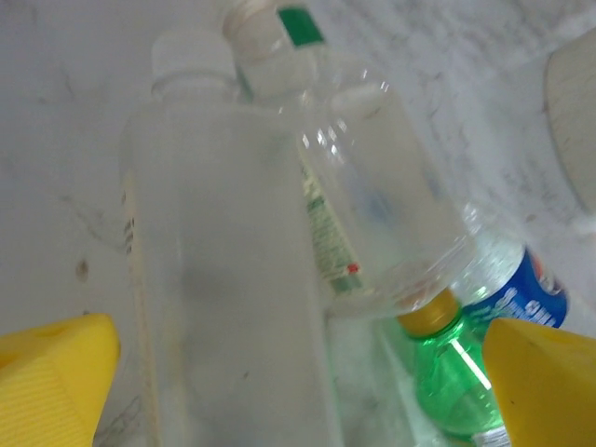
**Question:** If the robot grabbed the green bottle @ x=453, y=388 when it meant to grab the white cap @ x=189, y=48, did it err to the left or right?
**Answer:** right

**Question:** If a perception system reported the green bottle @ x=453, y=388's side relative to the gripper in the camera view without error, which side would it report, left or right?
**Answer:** right

